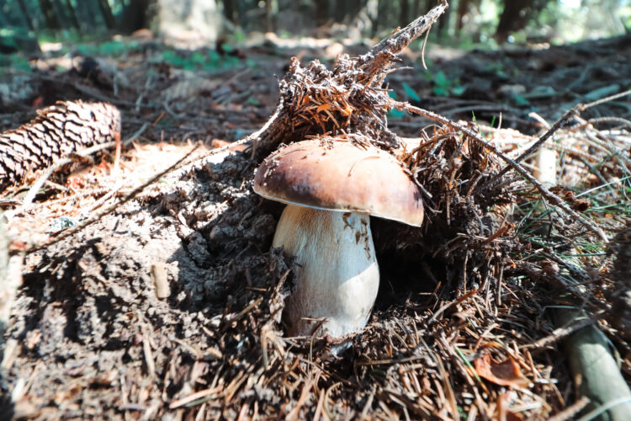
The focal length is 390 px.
- The brown mushroom cap at pixel (340, 179) length? Measure in centimetres.
= 9
- gripper aperture needed for the mushroom at pixel (335, 226)? Measure in centimetres.
= 9
- The thick white mushroom stem at pixel (329, 270) less wide than 9.8 centimeters? (Y/N)
= Y.
- nearer the camera? the thick white mushroom stem at pixel (329, 270) or the brown mushroom cap at pixel (340, 179)
= brown mushroom cap
